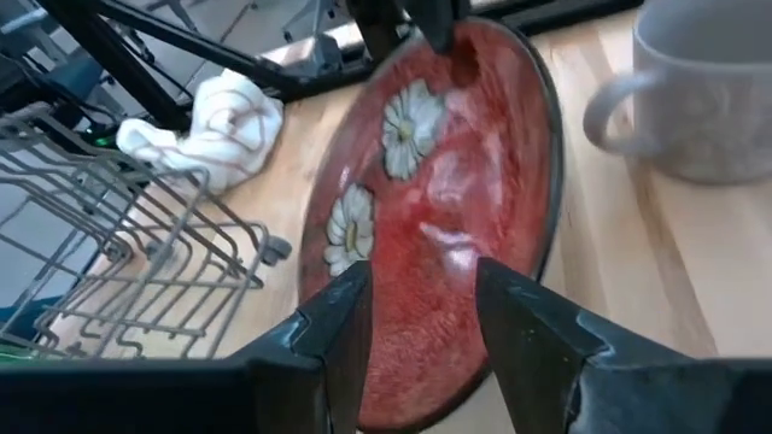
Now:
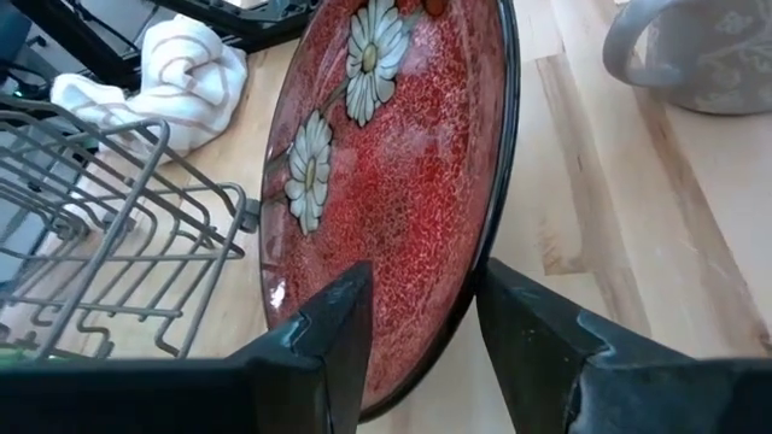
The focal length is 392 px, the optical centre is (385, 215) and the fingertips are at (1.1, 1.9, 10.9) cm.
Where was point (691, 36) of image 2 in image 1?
[662, 115]
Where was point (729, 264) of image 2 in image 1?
[700, 324]
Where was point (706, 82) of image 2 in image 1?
[682, 153]
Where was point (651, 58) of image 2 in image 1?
[631, 130]
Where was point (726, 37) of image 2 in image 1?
[692, 117]
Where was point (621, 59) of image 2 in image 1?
[598, 132]
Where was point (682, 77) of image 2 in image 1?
[661, 147]
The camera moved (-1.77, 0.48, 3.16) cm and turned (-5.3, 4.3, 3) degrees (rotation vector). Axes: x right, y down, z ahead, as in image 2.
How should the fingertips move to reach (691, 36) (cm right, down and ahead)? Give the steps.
Same point in image 1: (662, 115)
Lens distortion: small
Without the rotation = (662, 115) rotated by (5.3, -4.3, -3) degrees = (621, 68)
Shift in x = 621 − 691 = -70 px
Pixels from centre = 621 − 385 = 236 px
Depth = (focal length × move right − pixels from centre × move ahead) ÷ shift = (392 × (-1.77) − 236 × 3.16) ÷ (-70) = (-693.84 − 745.76) ÷ (-70) = -1439.6 ÷ (-70) = 20.6 cm
Right of the camera ≈ 16.3 cm
Down from the camera ≈ -9.5 cm
From the fingertips = (right, down, depth) − fingertips = (16.3, -9.5, 20.6) − (1.1, 1.9, 10.9) = (15.2, -11.4, 9.7) cm
Would the fingertips close on that exact spot? no
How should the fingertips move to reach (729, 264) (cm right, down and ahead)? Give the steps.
Same point in image 1: (700, 324)
Lens distortion: small
Without the rotation = (700, 324) rotated by (5.3, -4.3, -3) degrees = (653, 266)
Shift in x = 653 − 729 = -76 px
Pixels from centre = 653 − 385 = 268 px
Depth = (focal length × move right − pixels from centre × move ahead) ÷ shift = (392 × (-1.77) − 268 × 3.16) ÷ (-76) = (-693.84 − 846.88) ÷ (-76) = -1540.72 ÷ (-76) = 20.3 cm
Right of the camera ≈ 18.1 cm
Down from the camera ≈ 2.6 cm
From the fingertips = (right, down, depth) − fingertips = (18.1, 2.6, 20.3) − (1.1, 1.9, 10.9) = (17.0, 0.7, 9.4) cm
Would the fingertips close on that exact spot? no
